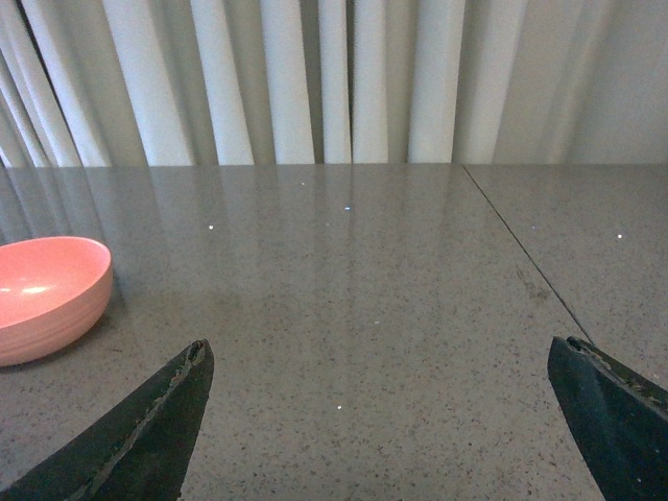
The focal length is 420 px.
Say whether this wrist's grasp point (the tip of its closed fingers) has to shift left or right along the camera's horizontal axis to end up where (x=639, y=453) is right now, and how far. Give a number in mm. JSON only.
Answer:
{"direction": "right", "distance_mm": 47}

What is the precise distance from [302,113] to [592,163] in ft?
1.69

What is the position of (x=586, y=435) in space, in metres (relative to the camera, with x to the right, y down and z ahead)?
(0.053, 0.038, 0.087)

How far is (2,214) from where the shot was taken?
56.6 cm

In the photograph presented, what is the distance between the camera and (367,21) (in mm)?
582

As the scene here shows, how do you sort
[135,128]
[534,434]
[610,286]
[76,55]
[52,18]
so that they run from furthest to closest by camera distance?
[135,128]
[76,55]
[52,18]
[610,286]
[534,434]

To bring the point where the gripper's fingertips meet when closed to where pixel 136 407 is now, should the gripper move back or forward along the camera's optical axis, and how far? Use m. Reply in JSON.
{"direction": "back", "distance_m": 0.026}

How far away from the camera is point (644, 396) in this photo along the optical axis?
0.245ft

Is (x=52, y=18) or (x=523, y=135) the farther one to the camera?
(x=523, y=135)

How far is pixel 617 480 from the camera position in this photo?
80 millimetres

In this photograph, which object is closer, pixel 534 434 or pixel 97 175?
pixel 534 434

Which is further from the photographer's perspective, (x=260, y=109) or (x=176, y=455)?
(x=260, y=109)

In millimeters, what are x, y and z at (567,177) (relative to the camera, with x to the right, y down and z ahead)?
(357, -119, 632)

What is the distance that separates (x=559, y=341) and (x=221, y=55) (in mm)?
646

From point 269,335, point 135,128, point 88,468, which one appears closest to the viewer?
point 88,468

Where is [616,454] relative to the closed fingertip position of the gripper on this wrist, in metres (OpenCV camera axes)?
(0.047, 0.016, -0.021)

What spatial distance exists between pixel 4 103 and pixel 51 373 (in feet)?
1.88

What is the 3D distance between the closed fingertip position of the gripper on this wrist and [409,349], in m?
0.23

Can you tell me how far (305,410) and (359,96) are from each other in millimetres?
513

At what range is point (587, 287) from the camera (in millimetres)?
389

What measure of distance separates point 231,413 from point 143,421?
218 millimetres

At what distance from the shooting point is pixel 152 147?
0.70 metres

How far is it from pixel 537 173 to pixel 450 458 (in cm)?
54.0

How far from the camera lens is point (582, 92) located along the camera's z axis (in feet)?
2.22

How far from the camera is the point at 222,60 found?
61.8 cm

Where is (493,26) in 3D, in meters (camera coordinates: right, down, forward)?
(0.231, -0.333, 0.599)

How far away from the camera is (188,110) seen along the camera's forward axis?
685 millimetres
